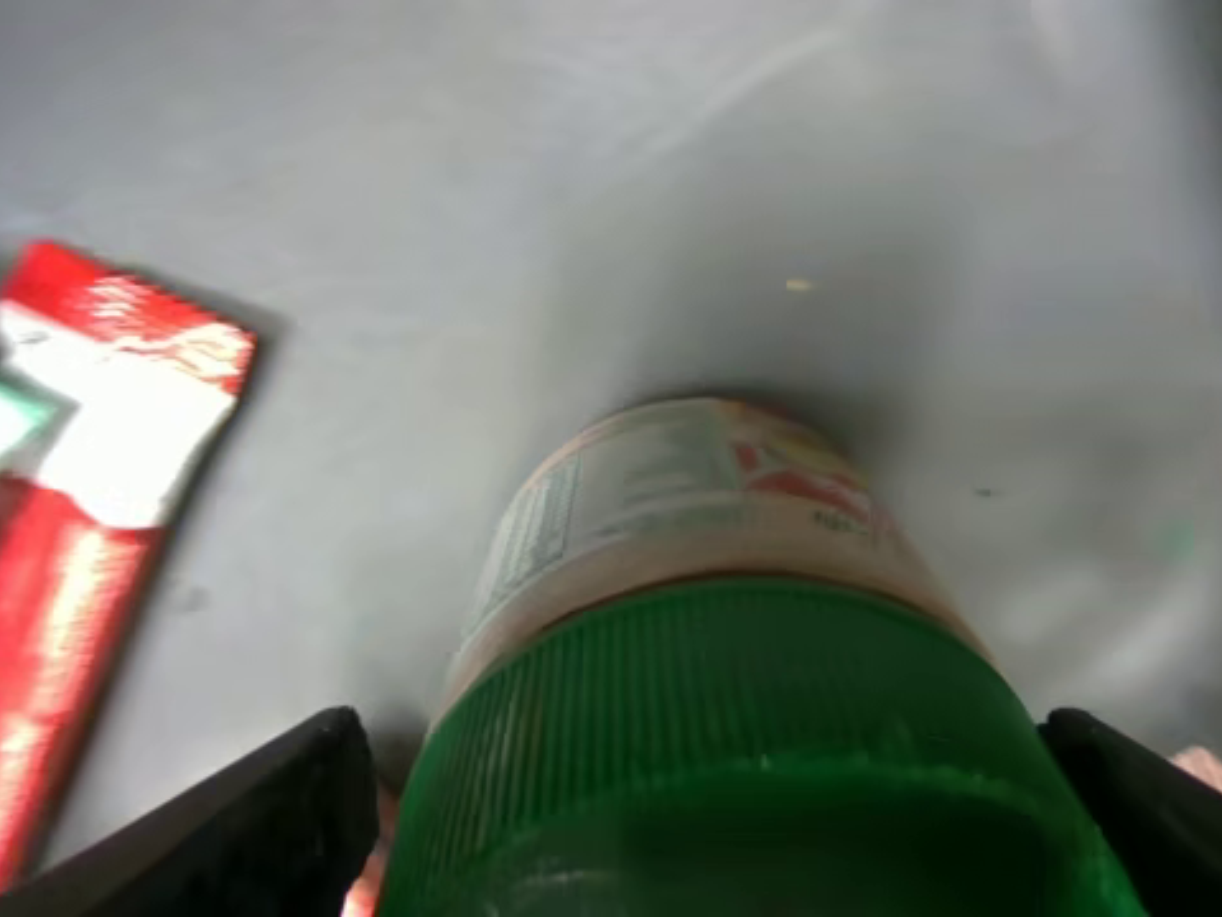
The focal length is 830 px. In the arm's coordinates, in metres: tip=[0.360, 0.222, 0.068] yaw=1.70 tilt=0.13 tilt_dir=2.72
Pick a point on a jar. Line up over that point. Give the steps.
Jar: at (653, 510)
Where the gripper would land: (684, 552)
Gap right in the image ≈ -0.005 m
Gap up in the image ≈ 0.028 m
Image right, in the arm's axes = (cos(yaw), sin(yaw)) = (cos(1.70), sin(1.70)) = (-0.129, 0.992)
Image up, in the arm's axes = (-sin(yaw), cos(yaw)) = (-0.992, -0.129)
Move = gap right * image right + gap up * image up = -0.005 * (-0.129, 0.992) + 0.028 * (-0.992, -0.129) = (-0.027, -0.009) m
Goal = tip + move = (0.360, 0.222) + (-0.027, -0.009) = (0.333, 0.213) m
Distance to move = sqrt((-0.027)^2 + (-0.009)^2) = 0.028 m
Lined up before moving (within 0.02 m)? 0.028 >= 0.02, so no
